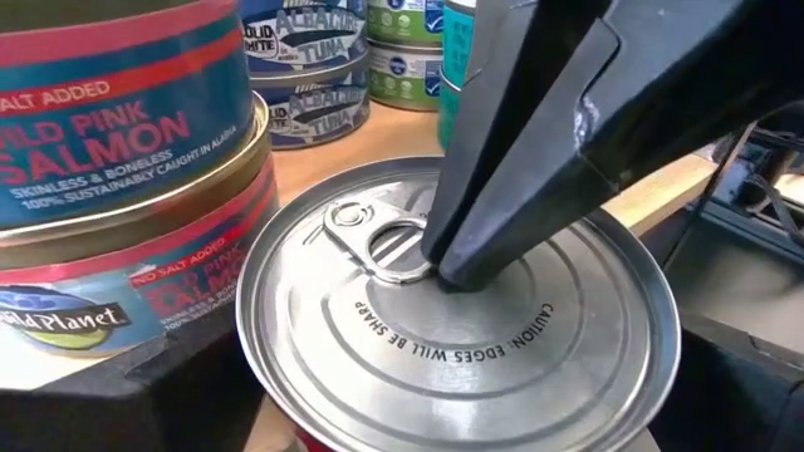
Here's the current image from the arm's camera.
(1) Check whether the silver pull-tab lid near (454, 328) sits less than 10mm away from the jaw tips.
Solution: No.
